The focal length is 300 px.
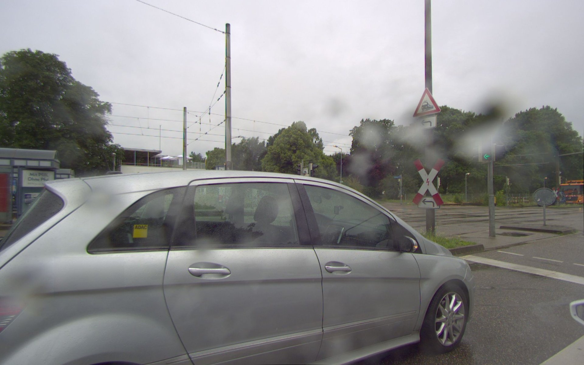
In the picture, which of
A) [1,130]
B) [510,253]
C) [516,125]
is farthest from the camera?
[516,125]

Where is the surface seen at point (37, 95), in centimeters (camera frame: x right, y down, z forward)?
(-3044, -1013, 3552)

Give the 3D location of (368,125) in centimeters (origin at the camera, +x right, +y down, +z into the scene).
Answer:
(1950, -1504, 7892)

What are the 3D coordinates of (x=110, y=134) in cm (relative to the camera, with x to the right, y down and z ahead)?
(-2644, -699, 4313)

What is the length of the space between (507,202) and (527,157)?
31.7 m

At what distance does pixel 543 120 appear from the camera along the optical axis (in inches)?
2755

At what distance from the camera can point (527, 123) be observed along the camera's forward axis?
7205 centimetres

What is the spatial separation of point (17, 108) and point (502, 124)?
3343 inches

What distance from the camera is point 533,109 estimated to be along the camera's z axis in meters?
72.5

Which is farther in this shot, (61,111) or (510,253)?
(61,111)

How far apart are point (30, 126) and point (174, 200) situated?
46.1 metres

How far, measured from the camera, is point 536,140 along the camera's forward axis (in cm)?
6973

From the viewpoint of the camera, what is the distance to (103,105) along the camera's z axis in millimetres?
50823

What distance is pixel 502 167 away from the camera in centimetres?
6729

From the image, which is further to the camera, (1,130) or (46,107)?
(46,107)

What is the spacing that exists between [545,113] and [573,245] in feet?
277

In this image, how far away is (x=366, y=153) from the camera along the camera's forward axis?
57.7 m

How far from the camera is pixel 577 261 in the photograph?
6.10 m

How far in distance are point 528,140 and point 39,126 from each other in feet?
279

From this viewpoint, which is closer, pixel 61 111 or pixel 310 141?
pixel 61 111

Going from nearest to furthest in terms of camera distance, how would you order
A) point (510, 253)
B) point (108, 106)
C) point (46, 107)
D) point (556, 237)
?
point (510, 253) < point (556, 237) < point (46, 107) < point (108, 106)

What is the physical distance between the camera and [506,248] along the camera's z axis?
7482mm

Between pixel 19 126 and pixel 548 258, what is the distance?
158ft
